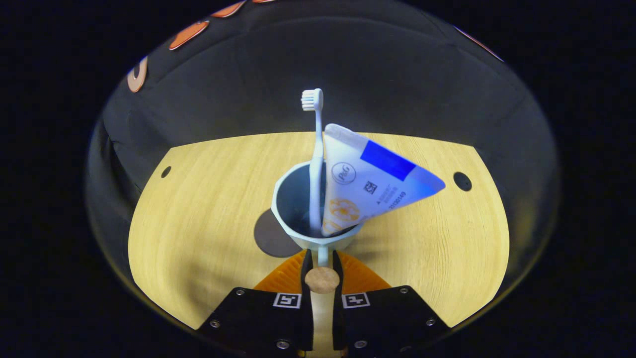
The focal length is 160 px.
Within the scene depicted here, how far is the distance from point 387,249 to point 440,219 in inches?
4.77

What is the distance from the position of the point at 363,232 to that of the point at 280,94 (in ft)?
1.05

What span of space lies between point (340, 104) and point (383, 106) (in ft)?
0.29

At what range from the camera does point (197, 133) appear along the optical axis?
0.38 m

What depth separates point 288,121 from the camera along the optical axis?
13.37 inches

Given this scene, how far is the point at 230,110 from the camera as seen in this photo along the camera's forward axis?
0.30 m

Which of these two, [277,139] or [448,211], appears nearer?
[448,211]

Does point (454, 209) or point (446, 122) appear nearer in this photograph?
point (454, 209)

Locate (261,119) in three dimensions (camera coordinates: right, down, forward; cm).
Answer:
(-13.8, -17.2, 33.5)

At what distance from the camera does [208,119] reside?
0.32 meters

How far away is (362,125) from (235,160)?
314mm

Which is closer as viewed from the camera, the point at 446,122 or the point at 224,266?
the point at 224,266

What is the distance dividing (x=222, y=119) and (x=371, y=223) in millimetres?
434

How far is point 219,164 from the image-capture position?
1.150 ft

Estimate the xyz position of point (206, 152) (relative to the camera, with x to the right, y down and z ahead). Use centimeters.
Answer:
(-34.1, -10.6, 39.1)

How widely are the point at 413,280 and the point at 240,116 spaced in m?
0.51

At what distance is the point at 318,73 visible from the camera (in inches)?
8.48

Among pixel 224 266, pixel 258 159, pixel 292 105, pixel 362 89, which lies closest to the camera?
pixel 224 266

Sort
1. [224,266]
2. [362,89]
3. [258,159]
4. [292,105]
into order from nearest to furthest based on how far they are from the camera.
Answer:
[224,266], [362,89], [292,105], [258,159]

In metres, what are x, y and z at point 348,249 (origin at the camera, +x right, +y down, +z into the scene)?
(0.043, 0.111, 0.213)

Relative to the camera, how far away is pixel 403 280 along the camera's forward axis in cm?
16.9

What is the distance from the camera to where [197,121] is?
0.33 meters

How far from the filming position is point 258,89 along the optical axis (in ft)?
0.82
